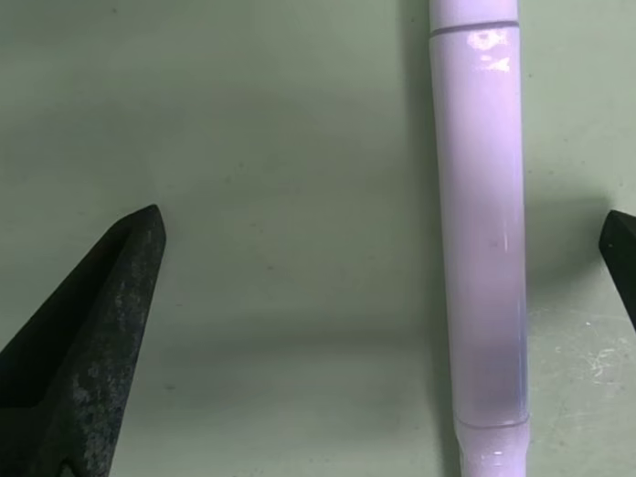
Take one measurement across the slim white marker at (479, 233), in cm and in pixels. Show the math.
Actual size ≈ 1.7 cm
Opposite edges: (441, 235), (524, 232)
Size in pixels = sqrt((524 - 441)^2 + (235 - 232)^2) = 83 px
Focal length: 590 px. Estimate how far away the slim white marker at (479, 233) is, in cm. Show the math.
Depth = focal length * actual size / size in pixels = 590 * 1.7 / 83 = 12.1 cm
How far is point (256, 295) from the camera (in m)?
0.135
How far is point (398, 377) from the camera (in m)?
0.140
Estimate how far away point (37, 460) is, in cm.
6.7
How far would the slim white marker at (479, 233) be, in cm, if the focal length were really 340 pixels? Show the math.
Depth = focal length * actual size / size in pixels = 340 * 1.7 / 83 = 7.0 cm
